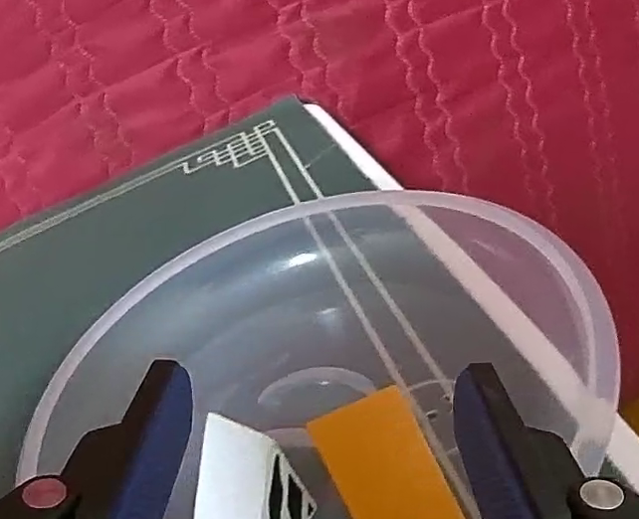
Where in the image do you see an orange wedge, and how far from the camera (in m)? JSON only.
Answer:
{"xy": [392, 484], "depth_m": 0.172}

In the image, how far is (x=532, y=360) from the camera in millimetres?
221

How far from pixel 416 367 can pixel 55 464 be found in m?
0.151

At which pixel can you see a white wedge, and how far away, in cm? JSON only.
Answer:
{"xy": [227, 496], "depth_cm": 18.6}

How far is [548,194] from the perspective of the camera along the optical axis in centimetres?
68.2

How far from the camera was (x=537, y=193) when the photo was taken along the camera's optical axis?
0.676 metres

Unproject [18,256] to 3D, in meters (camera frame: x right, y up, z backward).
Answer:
(-0.256, 0.000, -0.479)

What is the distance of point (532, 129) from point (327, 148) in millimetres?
310

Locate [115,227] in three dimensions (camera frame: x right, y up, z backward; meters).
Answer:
(-0.157, 0.023, -0.454)

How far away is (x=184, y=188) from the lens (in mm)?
468

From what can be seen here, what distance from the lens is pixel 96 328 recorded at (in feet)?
0.908

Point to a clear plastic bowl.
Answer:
(594, 335)

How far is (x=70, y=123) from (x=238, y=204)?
0.728 ft

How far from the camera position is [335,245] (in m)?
0.303

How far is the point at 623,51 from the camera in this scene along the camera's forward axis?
629mm

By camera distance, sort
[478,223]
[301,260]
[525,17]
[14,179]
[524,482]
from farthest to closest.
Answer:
[525,17]
[14,179]
[301,260]
[478,223]
[524,482]

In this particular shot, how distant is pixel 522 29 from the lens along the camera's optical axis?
0.585m

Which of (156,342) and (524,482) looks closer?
(524,482)

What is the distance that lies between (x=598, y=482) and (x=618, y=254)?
30.77 inches

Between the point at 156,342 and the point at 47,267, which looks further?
the point at 47,267
